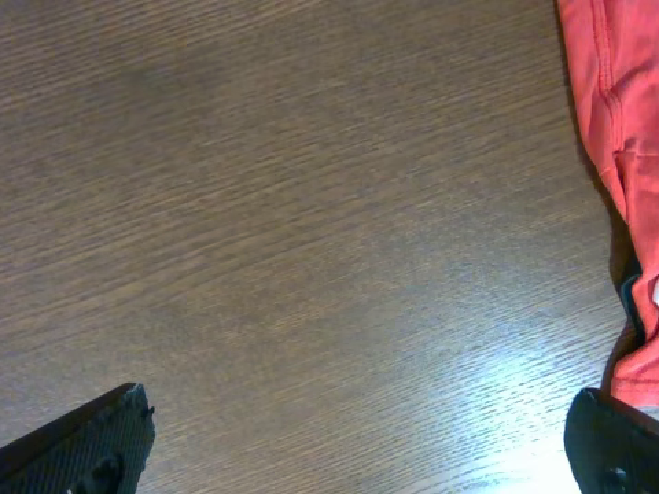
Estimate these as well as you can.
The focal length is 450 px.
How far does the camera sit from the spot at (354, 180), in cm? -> 22.0
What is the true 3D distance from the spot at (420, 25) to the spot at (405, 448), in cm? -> 21.8
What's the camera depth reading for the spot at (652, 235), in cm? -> 22.2
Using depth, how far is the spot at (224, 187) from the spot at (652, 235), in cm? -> 22.2
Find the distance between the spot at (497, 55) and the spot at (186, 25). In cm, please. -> 15.1
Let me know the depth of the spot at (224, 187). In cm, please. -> 21.7
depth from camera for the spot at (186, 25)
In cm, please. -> 20.8
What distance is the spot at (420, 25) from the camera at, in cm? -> 21.4
